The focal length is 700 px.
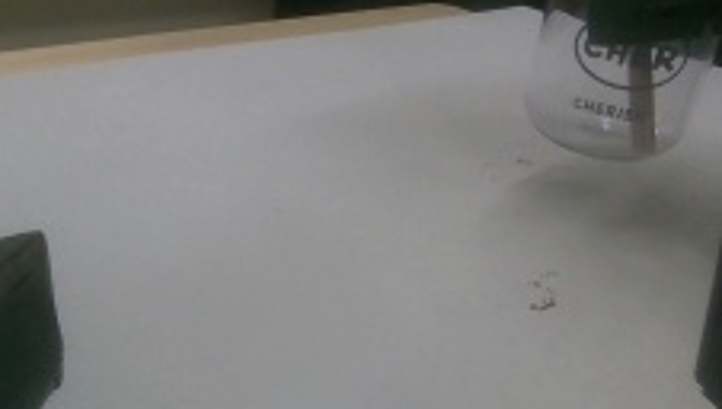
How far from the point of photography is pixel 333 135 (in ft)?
1.237

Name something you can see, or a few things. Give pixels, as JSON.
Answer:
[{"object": "clear glass jar", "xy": [624, 71]}]

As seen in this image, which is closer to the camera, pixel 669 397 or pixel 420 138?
pixel 669 397

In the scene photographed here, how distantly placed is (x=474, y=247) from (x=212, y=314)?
11.8cm

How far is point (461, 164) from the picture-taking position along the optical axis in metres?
0.367

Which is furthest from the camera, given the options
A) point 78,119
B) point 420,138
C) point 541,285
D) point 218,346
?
point 420,138

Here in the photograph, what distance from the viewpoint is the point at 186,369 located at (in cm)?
20.9

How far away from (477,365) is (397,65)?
12.17 inches

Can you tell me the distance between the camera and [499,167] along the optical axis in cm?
37.0

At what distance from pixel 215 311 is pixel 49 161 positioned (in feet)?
0.439

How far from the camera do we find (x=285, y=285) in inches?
9.96

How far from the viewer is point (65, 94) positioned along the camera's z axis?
0.376 meters

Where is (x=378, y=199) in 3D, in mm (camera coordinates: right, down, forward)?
(7, -2, 322)

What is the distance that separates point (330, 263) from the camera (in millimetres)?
271

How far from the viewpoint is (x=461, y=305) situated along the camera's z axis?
0.258 metres

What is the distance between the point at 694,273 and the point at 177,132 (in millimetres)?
250

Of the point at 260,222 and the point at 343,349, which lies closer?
the point at 343,349

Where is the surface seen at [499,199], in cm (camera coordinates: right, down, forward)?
(6.6, -0.2, 33.9)
